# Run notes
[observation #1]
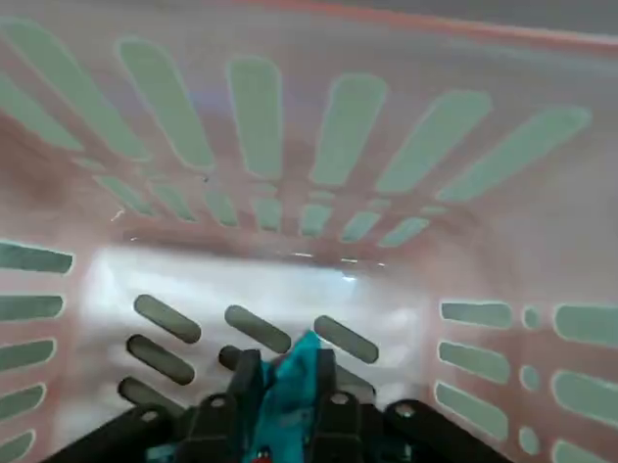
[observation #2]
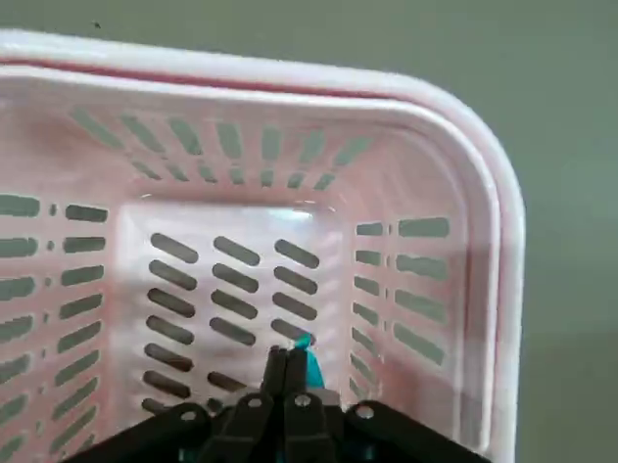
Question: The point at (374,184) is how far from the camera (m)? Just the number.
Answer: 0.188

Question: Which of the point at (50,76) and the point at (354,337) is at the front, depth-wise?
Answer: point at (50,76)

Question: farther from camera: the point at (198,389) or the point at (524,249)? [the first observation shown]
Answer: point at (198,389)

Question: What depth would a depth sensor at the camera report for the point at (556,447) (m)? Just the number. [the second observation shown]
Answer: 0.295

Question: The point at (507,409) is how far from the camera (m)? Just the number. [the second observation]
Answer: 0.122

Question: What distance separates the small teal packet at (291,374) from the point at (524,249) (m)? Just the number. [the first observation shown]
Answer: 0.094

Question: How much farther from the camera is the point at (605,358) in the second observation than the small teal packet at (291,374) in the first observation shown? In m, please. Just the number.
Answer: 0.155

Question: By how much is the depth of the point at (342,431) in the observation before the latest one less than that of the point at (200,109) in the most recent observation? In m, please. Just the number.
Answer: 0.029

